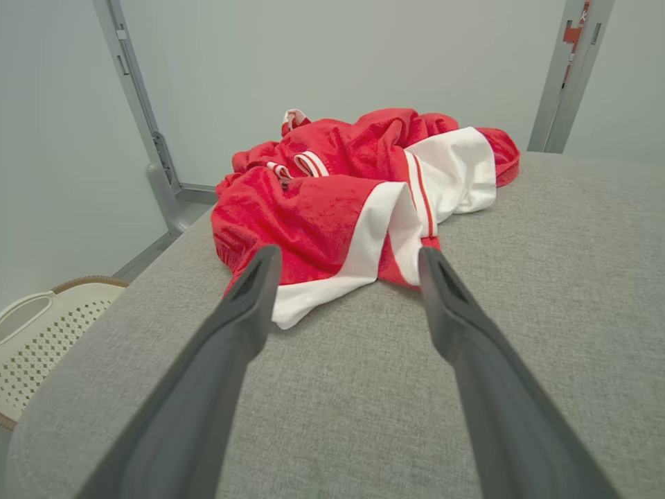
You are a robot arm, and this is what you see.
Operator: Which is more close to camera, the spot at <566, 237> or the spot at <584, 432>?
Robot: spot at <584, 432>
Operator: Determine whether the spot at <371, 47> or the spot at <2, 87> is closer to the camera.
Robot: spot at <2, 87>
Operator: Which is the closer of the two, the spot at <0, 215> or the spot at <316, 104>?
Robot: spot at <0, 215>
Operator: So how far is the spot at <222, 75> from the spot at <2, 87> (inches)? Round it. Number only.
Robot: 18
